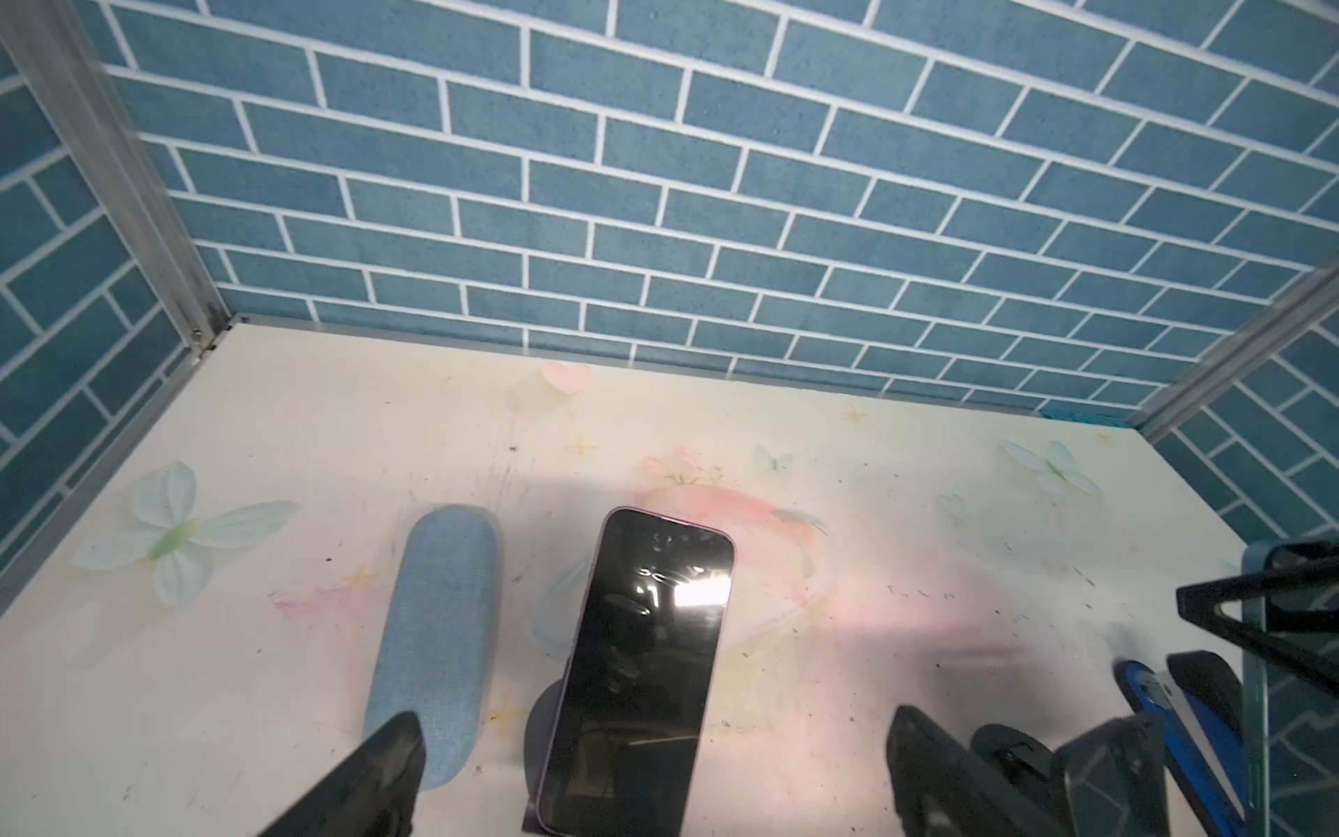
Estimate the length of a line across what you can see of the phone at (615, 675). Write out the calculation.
Actual span ≈ 7.0 cm
Opposite edges: (567, 665), (706, 696)
Span in the image = √((706 − 567)² + (696 − 665)²) = 142 px
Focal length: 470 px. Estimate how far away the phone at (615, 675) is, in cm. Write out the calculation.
Depth = focal length × actual span ÷ span in the image = 470 × 7.0 ÷ 142 = 23.2 cm
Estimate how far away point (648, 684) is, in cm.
22.9
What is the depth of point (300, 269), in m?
0.46
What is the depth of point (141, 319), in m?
0.42
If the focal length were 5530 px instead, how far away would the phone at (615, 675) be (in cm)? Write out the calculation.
Depth = focal length × actual span ÷ span in the image = 5530 × 7.0 ÷ 142 = 272.6 cm
